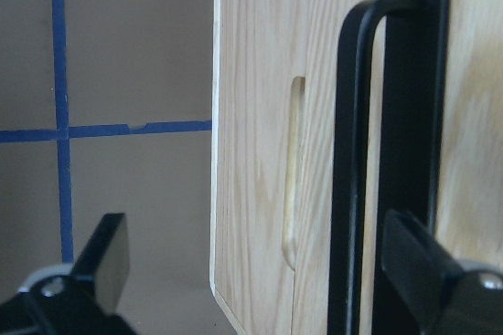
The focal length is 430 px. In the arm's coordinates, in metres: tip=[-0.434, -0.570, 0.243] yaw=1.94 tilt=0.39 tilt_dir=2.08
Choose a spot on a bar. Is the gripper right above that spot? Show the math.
Bar: at (355, 179)
Where the gripper would land: (140, 129)
Gap right in the picture ≈ 0.032 m
Gap up in the picture ≈ 0.017 m (measured in the arm's xy plane; from this camera angle, the point appears below the landing spot)
Picture right, in the arm's axes = (cos(yaw), sin(yaw)) = (cos(1.94), sin(1.94)) = (-0.361, 0.933)
Picture up, in the arm's axes = (-sin(yaw), cos(yaw)) = (-0.933, -0.361)
Move = gap right · picture right + gap up · picture up = 0.032 · (-0.361, 0.933) + 0.017 · (-0.933, -0.361) = (-0.027, 0.024) m
New position = tip + move = (-0.434, -0.570) + (-0.027, 0.024) = (-0.461, -0.546) m
Length of the move = √((-0.027)² + 0.024²) = 0.036 m
Lined up (within 0.02 m)? 0.036 ≥ 0.02, so no
